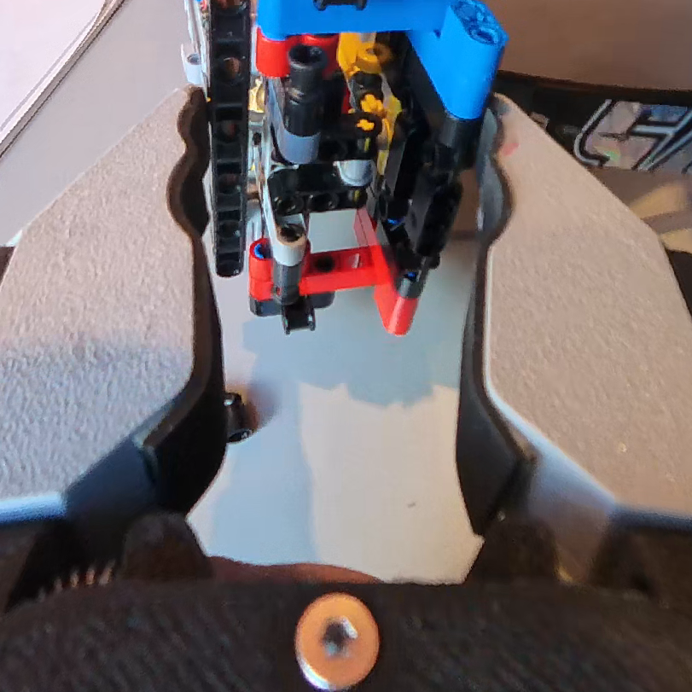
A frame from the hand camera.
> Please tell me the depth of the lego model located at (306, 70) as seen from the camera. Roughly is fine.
Looks like 11 centimeters.
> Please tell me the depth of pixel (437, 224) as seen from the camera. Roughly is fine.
Looks like 14 centimeters.
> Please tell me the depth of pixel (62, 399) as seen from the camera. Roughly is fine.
Looks like 8 centimeters.
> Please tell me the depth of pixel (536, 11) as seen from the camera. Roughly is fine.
Looks like 23 centimeters.
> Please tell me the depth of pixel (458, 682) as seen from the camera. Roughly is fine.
Looks like 6 centimeters.
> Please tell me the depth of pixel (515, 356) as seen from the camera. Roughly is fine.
Looks like 8 centimeters.
